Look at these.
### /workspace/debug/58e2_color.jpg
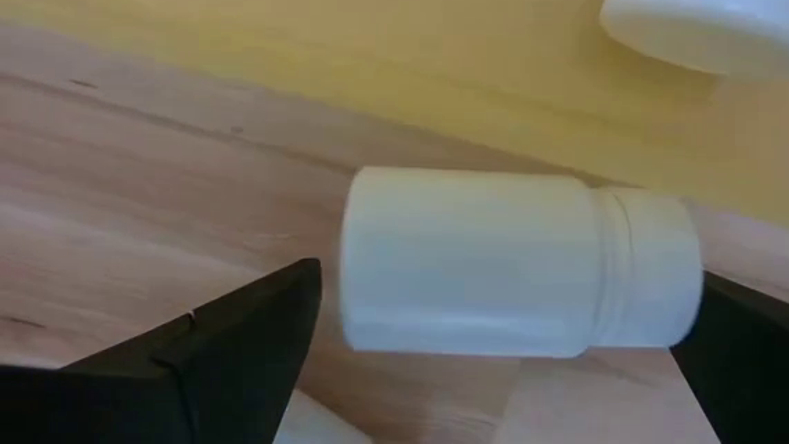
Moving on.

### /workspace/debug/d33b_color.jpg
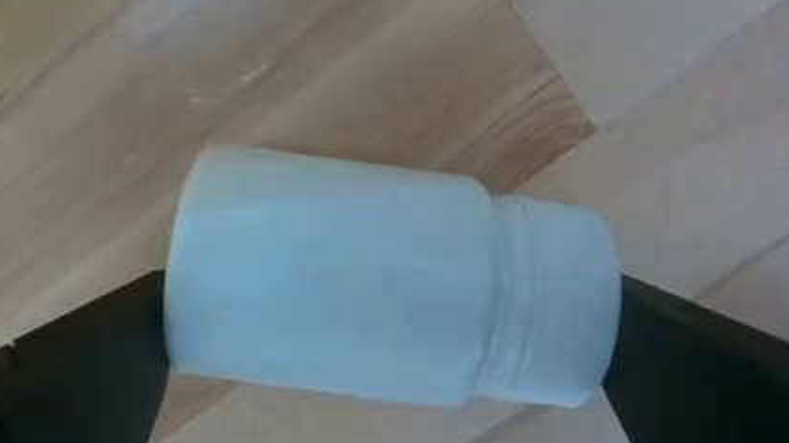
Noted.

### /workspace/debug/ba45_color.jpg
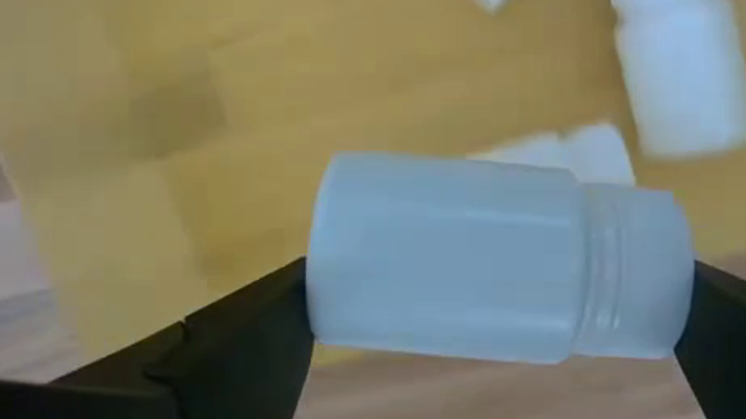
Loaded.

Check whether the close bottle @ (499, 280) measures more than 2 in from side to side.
no
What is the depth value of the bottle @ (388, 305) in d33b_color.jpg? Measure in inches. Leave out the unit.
3.7
